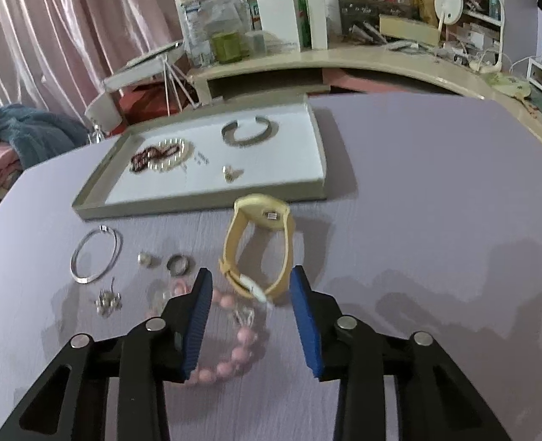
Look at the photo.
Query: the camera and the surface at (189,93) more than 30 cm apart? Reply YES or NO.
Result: YES
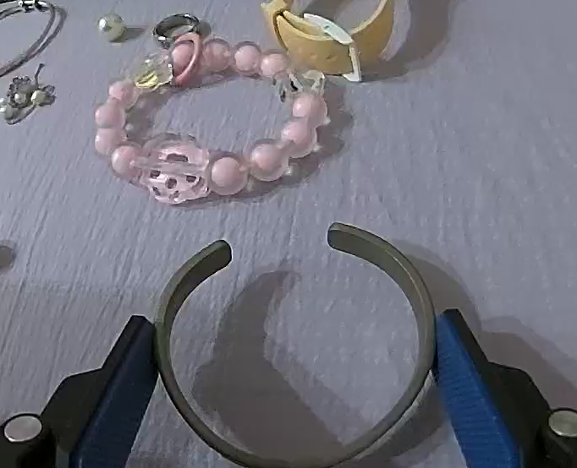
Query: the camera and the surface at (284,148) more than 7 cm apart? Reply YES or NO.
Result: YES
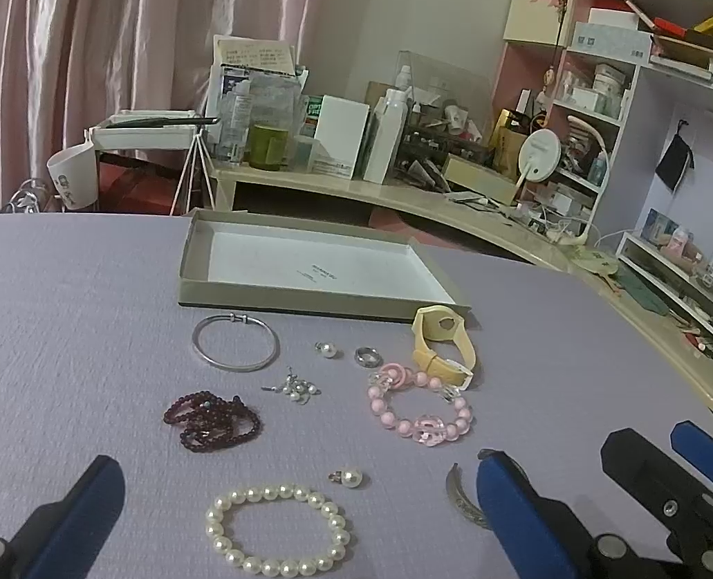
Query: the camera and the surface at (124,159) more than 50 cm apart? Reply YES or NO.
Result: YES
